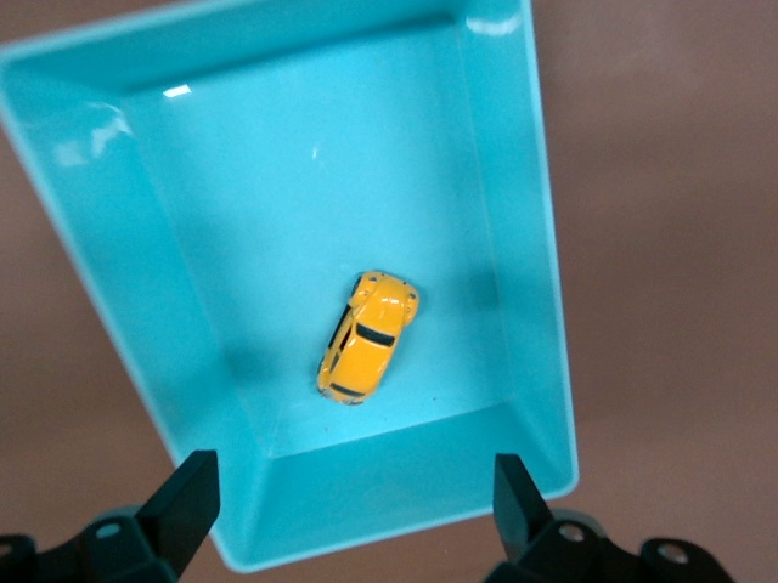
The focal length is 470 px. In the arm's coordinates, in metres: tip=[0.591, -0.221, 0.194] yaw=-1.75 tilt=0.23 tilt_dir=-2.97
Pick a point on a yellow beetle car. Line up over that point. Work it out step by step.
Yellow beetle car: pixel (382, 306)
Where the gripper would land: (353, 292)
Error right in the image ≈ 0.020 m
Error up in the image ≈ -0.009 m
Image right, in the arm's axes = (cos(yaw), sin(yaw)) = (cos(-1.75), sin(-1.75)) = (-0.178, -0.984)
Image up, in the arm's axes = (-sin(yaw), cos(yaw)) = (0.984, -0.178)
Move = error right · image right + error up · image up = 0.020 · (-0.178, -0.984) + (-0.009) · (0.984, -0.178) = (-0.012, -0.018) m
Goal = tip + move = (0.591, -0.221) + (-0.012, -0.018) = (0.579, -0.239) m
Distance to move = √((-0.012)² + (-0.018)²) = 0.022 m
Lined up already (within 0.02 m)? 0.022 ≥ 0.02, so no
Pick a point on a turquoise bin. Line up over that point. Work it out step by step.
Turquoise bin: pixel (231, 157)
Where the gripper would land: (353, 292)
Error right in the image ≈ -0.078 m
Error up in the image ≈ 0.095 m
Image right, in the arm's axes = (cos(yaw), sin(yaw)) = (cos(-1.75), sin(-1.75)) = (-0.178, -0.984)
Image up, in the arm's axes = (-sin(yaw), cos(yaw)) = (0.984, -0.178)
Move = error right · image right + error up · image up = -0.078 · (-0.178, -0.984) + 0.095 · (0.984, -0.178) = (0.107, 0.060) m
Goal = tip + move = (0.591, -0.221) + (0.107, 0.060) = (0.698, -0.161) m
Distance to move = √(0.107² + 0.060²) = 0.123 m
Lined up already (within 0.02 m)? 0.123 ≥ 0.02, so no
